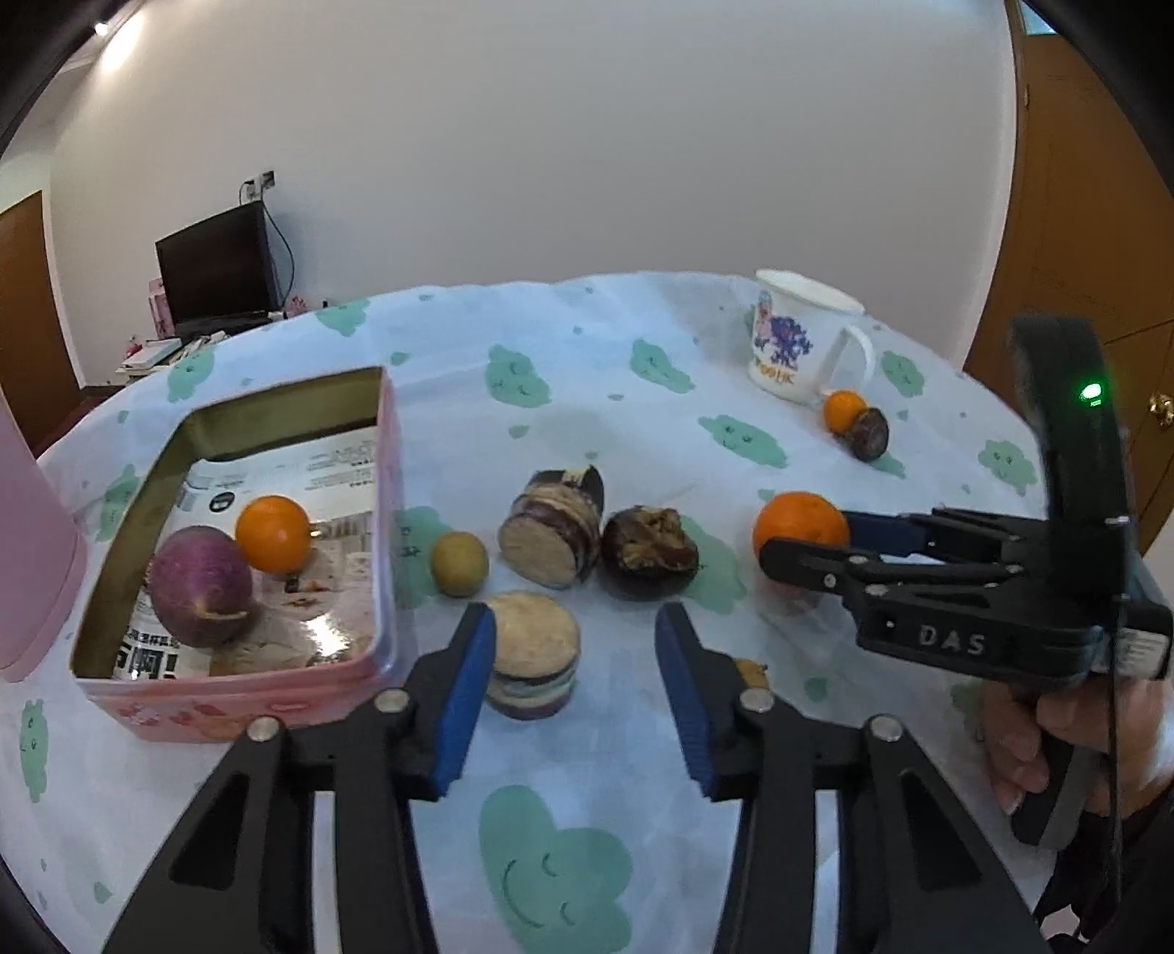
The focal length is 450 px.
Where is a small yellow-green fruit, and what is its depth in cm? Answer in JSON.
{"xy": [458, 561], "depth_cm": 17.7}
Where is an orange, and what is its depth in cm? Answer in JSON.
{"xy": [271, 528], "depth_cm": 16.5}
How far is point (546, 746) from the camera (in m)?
0.139
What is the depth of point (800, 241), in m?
1.030
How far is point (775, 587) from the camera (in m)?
0.197
